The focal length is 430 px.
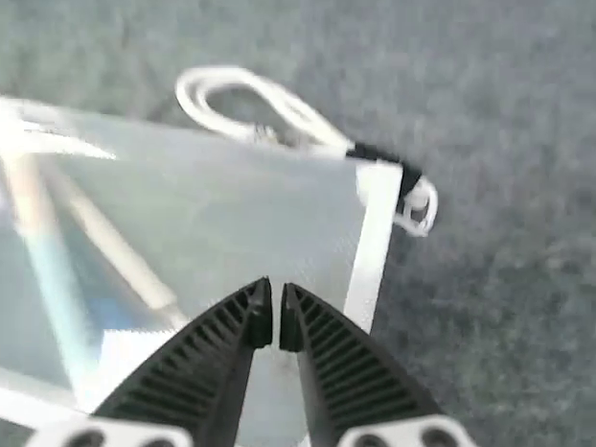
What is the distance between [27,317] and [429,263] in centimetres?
17.9

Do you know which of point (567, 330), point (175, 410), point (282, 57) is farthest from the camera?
point (282, 57)

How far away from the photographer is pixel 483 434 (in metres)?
0.157

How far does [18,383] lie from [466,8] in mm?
282

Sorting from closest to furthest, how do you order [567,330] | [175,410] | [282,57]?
[175,410], [567,330], [282,57]

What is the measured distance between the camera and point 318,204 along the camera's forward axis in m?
0.198

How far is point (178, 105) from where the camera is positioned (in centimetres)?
22.7

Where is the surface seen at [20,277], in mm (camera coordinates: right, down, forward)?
(-128, 25, 203)

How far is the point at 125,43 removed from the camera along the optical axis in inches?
9.76

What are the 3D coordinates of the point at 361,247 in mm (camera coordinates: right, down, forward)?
(26, 10, 175)

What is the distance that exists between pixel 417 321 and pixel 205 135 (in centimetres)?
13.4

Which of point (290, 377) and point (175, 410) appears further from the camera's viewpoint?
point (290, 377)

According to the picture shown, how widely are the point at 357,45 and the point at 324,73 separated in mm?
25

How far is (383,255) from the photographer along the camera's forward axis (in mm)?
172

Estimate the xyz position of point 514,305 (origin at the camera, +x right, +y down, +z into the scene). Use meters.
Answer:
(0.086, 0.033, 0.172)

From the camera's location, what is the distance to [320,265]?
0.618 feet

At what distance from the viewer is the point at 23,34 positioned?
0.262m

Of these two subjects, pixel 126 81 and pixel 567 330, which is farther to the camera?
pixel 126 81

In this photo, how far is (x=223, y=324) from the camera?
0.365 ft

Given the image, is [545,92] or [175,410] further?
[545,92]

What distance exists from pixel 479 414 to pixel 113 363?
147 millimetres

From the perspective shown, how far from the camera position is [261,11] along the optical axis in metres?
0.246
